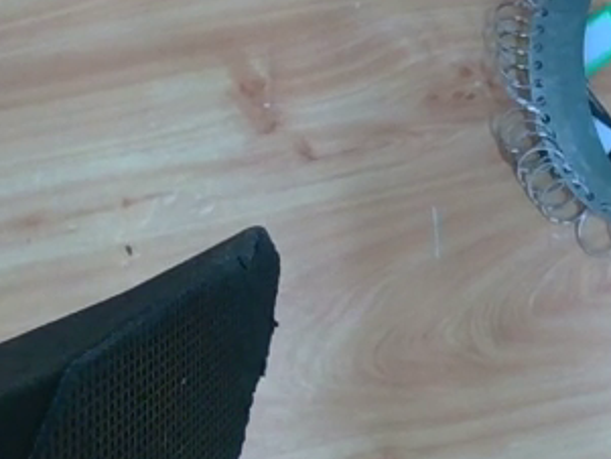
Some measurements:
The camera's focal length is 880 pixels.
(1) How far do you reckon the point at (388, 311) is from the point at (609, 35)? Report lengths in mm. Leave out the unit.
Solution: 159
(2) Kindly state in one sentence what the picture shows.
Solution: The picture shows a wood-grain surface with a black textured object at the lower left and a grey, wire-looped item at the upper right.
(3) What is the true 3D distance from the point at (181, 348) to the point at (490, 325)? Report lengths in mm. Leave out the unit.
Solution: 282
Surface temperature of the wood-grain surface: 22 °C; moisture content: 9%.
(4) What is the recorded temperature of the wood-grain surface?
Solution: The recorded temperature is 22 °C.
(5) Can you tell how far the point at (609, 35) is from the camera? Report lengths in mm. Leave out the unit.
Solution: 375
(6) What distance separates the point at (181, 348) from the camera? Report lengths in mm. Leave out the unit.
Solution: 119
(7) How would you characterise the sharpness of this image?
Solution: The image is somewhat soft and lacks fine detail.
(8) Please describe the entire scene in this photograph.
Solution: A light wood-grain surface fills most of the view. A black, textured, angular object, probably part of a gripper, extends in from the lower left. At the upper right, a grey curved item with a row of wire loops along its edge is partly visible, with a little green and white beside it.
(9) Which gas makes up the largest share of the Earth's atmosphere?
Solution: Nitrogen
